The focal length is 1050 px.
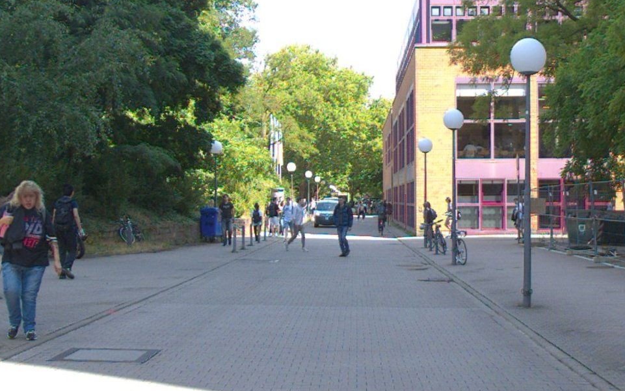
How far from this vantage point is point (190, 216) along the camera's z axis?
42390 mm

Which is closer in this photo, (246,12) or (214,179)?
(214,179)

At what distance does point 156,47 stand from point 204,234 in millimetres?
10667

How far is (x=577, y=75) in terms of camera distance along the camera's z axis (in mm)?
28700

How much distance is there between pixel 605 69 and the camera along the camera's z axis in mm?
25496

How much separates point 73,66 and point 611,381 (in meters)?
20.4

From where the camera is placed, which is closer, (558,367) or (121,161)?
(558,367)

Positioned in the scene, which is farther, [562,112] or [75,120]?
[562,112]

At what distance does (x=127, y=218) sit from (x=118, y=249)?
17.5 ft

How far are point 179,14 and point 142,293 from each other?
820 inches

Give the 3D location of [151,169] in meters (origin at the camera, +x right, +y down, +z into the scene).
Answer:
(-6.10, -0.93, 40.30)

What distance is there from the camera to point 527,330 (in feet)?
43.0

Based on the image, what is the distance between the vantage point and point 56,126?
25.2 meters

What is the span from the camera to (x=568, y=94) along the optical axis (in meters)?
29.6

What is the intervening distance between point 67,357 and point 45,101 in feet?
54.2

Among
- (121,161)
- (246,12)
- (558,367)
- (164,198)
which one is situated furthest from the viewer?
(246,12)

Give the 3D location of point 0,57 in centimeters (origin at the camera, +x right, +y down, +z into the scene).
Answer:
(-699, -294, 2409)

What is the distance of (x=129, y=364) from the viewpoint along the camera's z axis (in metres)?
10.0

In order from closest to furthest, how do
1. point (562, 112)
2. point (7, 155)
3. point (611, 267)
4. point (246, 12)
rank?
point (611, 267) < point (7, 155) < point (562, 112) < point (246, 12)

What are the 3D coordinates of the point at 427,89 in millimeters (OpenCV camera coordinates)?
(5818, -5097, 52755)

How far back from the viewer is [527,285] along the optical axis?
1941 cm

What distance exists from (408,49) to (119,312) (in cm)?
5085

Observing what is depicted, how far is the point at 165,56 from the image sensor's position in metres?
37.3
